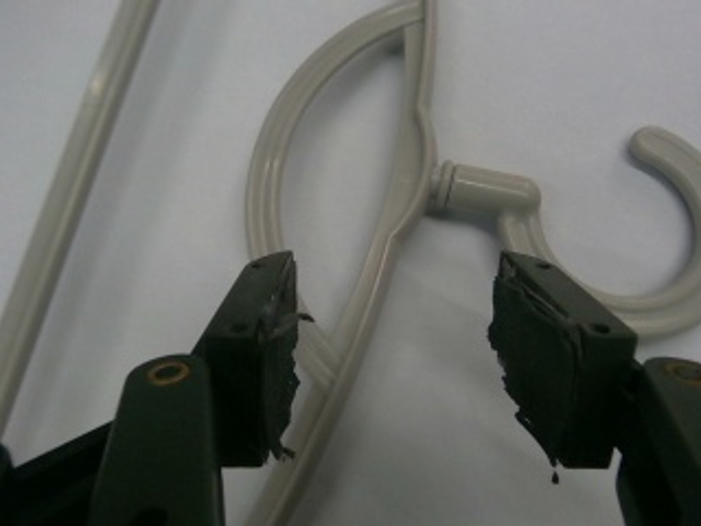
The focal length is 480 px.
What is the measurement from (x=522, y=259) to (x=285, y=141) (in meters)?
0.083

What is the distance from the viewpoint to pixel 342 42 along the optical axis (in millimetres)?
149

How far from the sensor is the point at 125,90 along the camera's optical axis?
0.551 feet

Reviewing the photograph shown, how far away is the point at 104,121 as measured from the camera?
16.6 cm

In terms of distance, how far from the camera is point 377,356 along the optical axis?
13.3 cm

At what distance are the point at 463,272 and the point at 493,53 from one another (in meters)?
0.074

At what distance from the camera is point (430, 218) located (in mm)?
141

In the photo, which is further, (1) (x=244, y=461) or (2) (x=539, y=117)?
(2) (x=539, y=117)

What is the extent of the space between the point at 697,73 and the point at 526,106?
0.052m

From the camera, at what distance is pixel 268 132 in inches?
5.78

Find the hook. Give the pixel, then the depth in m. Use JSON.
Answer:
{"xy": [697, 246], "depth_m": 0.126}

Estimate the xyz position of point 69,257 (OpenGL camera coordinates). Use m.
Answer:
(-0.091, 0.002, -0.154)

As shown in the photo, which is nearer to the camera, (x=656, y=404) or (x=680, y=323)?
(x=656, y=404)

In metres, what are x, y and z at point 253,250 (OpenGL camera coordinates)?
(-0.029, 0.004, -0.143)

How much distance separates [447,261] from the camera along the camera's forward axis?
0.451ft

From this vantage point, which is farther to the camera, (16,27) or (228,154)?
(16,27)

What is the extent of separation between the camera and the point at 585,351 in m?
0.069

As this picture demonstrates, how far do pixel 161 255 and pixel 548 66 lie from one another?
136 mm
